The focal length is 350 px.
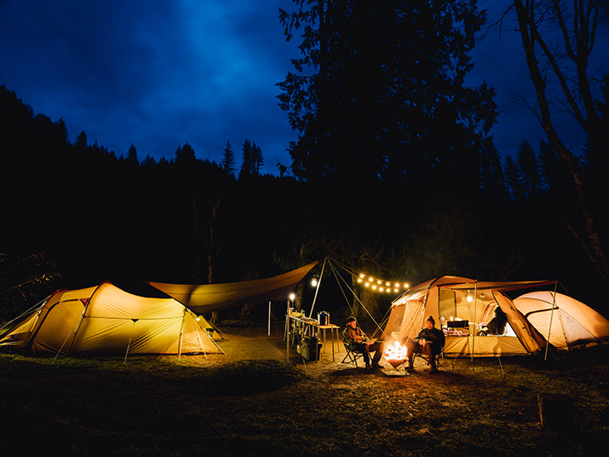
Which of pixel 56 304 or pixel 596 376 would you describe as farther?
pixel 56 304

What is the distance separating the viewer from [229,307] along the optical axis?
815cm

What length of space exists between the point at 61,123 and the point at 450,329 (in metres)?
81.7

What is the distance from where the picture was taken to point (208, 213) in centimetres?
1721

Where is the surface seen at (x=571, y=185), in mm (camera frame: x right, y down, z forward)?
(18842, -3035, 25167)

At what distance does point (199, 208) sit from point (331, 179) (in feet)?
25.9

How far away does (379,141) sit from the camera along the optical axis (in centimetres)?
1187

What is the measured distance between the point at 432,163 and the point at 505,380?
23.7ft

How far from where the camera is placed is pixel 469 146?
39.5 ft

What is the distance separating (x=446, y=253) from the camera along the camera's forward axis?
42.8 ft

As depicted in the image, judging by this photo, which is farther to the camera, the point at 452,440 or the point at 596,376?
the point at 596,376

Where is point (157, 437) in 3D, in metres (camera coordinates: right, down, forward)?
(-1.71, 2.43, 3.97)

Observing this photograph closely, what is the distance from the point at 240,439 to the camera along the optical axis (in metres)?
4.03

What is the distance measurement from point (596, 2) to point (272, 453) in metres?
10.5

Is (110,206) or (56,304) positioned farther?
(110,206)

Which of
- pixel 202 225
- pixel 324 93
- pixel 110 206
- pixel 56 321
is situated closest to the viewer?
pixel 56 321

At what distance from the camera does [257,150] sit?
65964 millimetres

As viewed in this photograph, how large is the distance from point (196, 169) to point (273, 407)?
1616 centimetres

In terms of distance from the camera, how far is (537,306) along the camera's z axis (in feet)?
31.7

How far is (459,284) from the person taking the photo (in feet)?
27.4

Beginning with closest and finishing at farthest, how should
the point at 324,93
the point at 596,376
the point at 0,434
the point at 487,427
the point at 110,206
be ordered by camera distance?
1. the point at 0,434
2. the point at 487,427
3. the point at 596,376
4. the point at 324,93
5. the point at 110,206

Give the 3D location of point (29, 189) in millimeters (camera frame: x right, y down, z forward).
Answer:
(-20592, -2963, 25191)

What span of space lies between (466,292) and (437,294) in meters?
2.26
